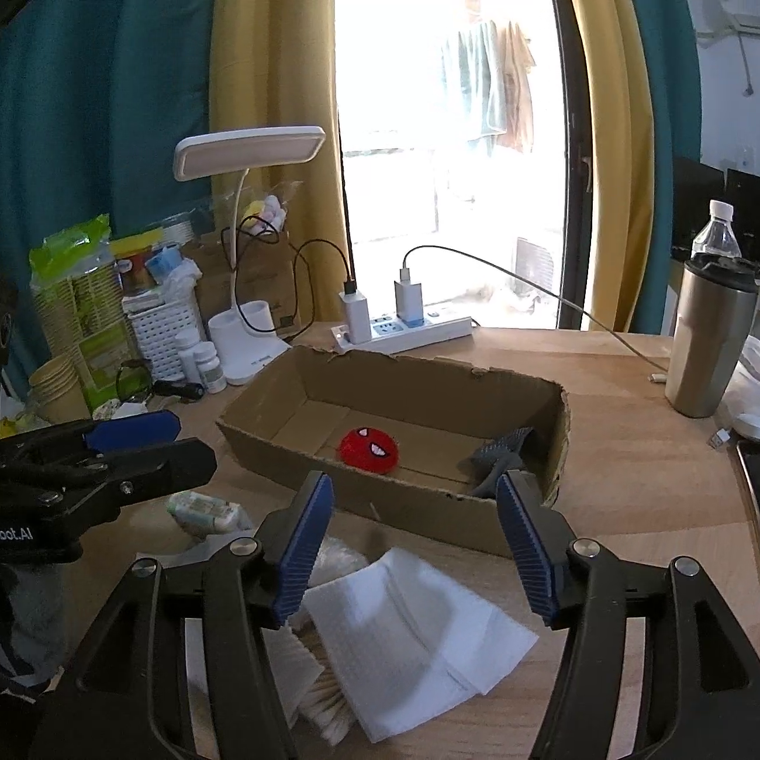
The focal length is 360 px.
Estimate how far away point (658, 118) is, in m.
0.64
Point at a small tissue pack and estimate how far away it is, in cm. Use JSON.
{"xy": [209, 510], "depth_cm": 20.9}
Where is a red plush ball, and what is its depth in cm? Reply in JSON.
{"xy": [368, 448], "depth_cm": 28.2}
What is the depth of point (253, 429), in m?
0.31
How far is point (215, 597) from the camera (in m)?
0.06
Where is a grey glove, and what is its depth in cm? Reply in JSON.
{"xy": [498, 456], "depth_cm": 26.1}
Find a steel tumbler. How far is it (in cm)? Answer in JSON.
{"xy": [709, 339], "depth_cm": 26.2}
